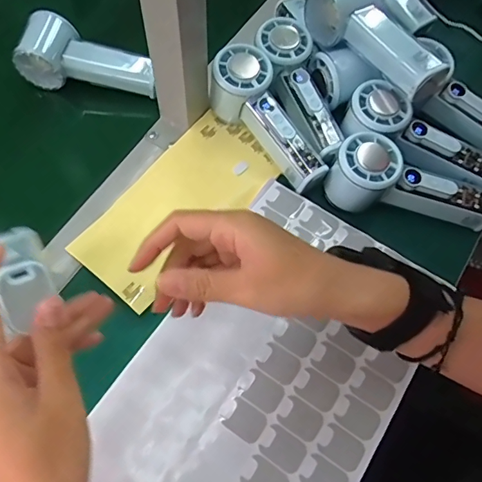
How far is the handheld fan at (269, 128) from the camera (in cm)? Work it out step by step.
Endpoints: (222, 49), (300, 193)
Actual size: about 16.4 cm
Size in the image = sqrt((300 - 222)^2 + (193 - 49)^2) = 164 px
Focal length: about 450 px
Depth = focal length * actual size / size in the image = 450 * 16.4 / 164 = 45.0 cm
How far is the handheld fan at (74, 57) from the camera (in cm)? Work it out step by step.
Endpoints: (22, 35), (154, 98)
Actual size: about 15.6 cm
Size in the image = sqrt((154 - 22)^2 + (98 - 35)^2) = 146 px
Depth = focal length * actual size / size in the image = 450 * 15.6 / 146 = 48.1 cm
